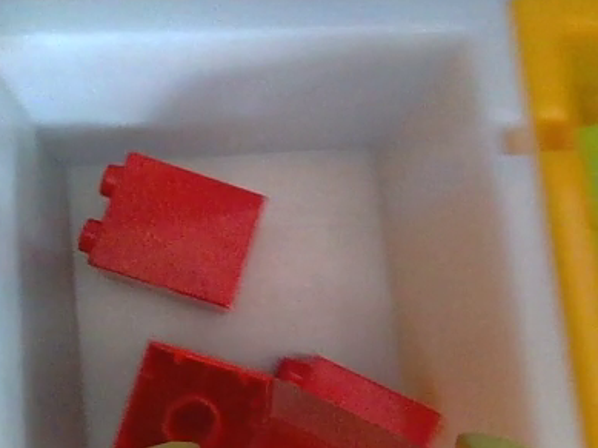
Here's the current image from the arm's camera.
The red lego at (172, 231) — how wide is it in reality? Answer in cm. 4 cm
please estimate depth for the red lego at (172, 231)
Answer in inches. 6 in
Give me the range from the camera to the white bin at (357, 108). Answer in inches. 6 in
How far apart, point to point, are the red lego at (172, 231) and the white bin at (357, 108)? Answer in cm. 6 cm
